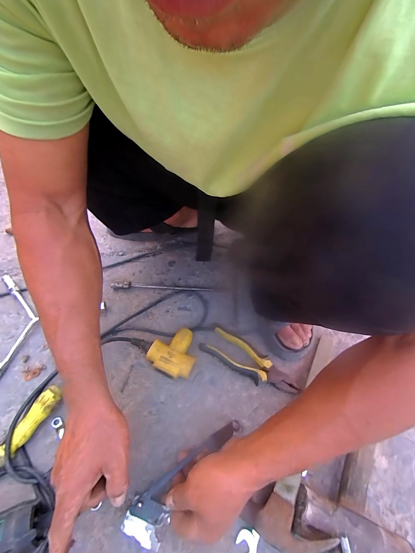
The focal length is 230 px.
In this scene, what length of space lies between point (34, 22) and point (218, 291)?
0.454 m

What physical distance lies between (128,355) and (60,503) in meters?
0.217

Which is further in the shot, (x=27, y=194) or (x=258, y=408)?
(x=258, y=408)

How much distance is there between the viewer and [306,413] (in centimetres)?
25.6

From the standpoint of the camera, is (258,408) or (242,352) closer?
(258,408)

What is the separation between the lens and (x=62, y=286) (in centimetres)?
26.9

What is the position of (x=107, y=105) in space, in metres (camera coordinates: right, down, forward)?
(-0.099, -0.169, 0.223)

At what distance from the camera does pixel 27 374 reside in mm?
399

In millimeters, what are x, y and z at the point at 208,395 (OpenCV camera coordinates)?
(2, 212, 402)

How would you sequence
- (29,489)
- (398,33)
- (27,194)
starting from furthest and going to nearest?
(29,489) → (27,194) → (398,33)

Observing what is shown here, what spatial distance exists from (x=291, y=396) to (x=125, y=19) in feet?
1.690

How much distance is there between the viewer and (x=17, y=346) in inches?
16.68

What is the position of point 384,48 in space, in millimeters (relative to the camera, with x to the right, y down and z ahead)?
(93, -120, 119)

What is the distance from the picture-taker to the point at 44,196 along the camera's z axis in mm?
251

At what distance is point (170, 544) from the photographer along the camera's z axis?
297 mm

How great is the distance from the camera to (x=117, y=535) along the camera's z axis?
29.5 centimetres

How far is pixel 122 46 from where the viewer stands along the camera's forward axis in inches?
6.73

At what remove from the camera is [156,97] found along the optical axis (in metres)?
0.192

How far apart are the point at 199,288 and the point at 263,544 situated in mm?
411

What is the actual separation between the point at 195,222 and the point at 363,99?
482 mm

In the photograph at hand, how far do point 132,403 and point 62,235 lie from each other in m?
0.292

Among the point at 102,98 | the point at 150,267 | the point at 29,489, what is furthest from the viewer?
the point at 150,267

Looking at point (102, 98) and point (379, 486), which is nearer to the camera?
point (102, 98)
